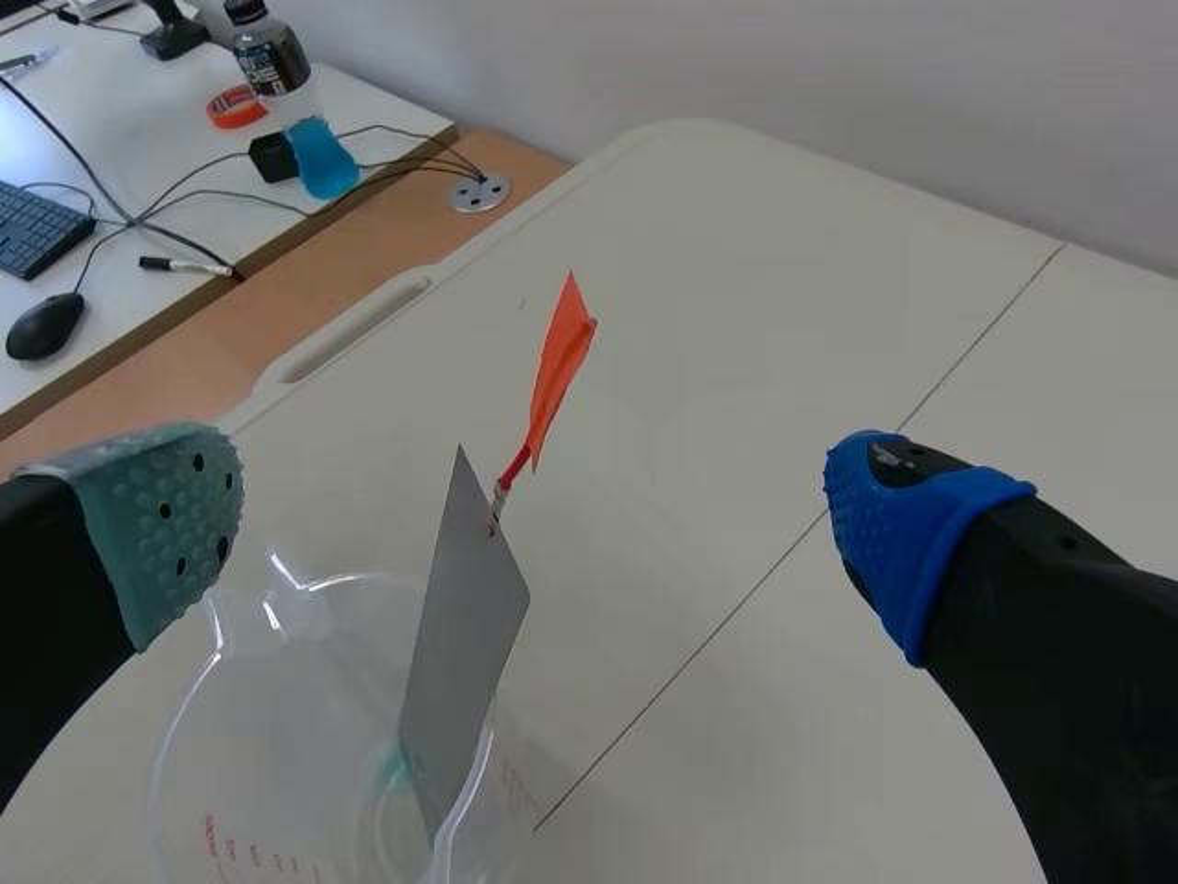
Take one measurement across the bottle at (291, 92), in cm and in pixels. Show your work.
True size ≈ 6.0 cm
Edges: (266, 106), (312, 82)
Size in the image = √((312 − 266)² + (106 − 82)²) = 52 px
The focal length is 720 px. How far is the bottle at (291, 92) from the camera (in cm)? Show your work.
Distance = focal length × true size ÷ size in the image = 720 × 6.0 ÷ 52 = 83.1 cm
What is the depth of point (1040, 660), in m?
0.073
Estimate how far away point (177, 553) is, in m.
0.096
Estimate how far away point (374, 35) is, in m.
0.995
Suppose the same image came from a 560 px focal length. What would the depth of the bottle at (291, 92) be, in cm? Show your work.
Distance = focal length × true size ÷ size in the image = 560 × 6.0 ÷ 52 = 64.6 cm
